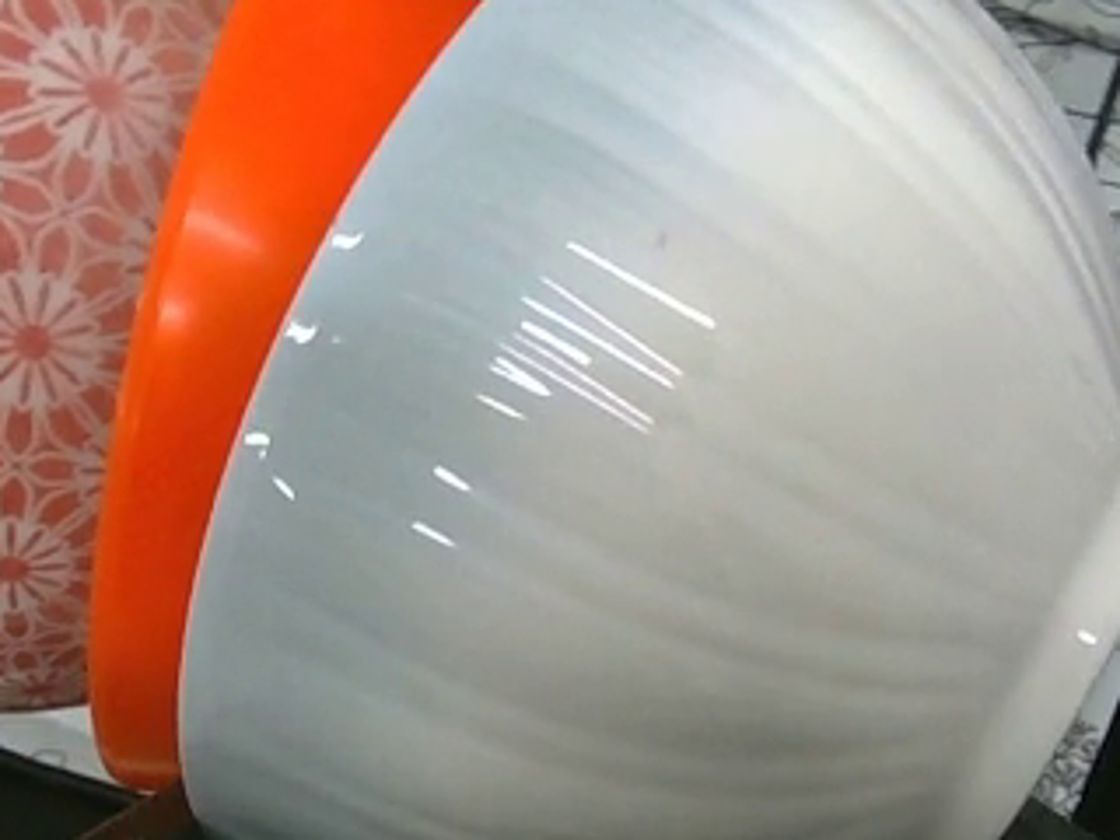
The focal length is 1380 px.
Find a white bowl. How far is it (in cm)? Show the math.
Pixel: (701, 488)
Opposite edges: (315, 270), (1089, 679)
Size in pixels = √((1089 - 315)² + (679 - 270)²) = 875 px
Physical size ≈ 7.0 cm
Distance = focal length · physical size / size in pixels = 1380 · 7.0 / 875 = 11.0 cm
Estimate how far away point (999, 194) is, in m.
0.109
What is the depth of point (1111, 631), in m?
0.115
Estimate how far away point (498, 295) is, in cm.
9.8
